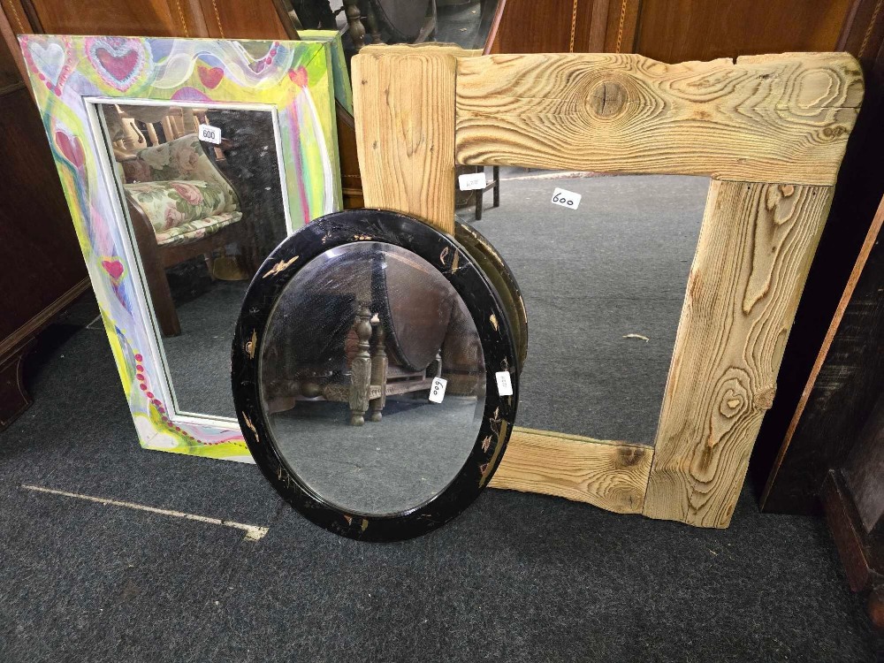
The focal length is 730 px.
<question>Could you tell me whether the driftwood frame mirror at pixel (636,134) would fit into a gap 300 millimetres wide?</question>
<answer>No</answer>
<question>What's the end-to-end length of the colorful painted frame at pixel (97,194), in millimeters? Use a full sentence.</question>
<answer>The true length of the colorful painted frame at pixel (97,194), not its pixel size, is 683 millimetres.</answer>
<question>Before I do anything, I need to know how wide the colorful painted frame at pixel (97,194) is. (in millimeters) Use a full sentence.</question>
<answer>From the image, the width of the colorful painted frame at pixel (97,194) is estimated at 473 millimetres.</answer>
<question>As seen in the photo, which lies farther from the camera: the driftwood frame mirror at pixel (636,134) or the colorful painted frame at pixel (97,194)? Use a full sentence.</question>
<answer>For the driftwood frame mirror at pixel (636,134) versus the colorful painted frame at pixel (97,194), the deeper object is the colorful painted frame.</answer>
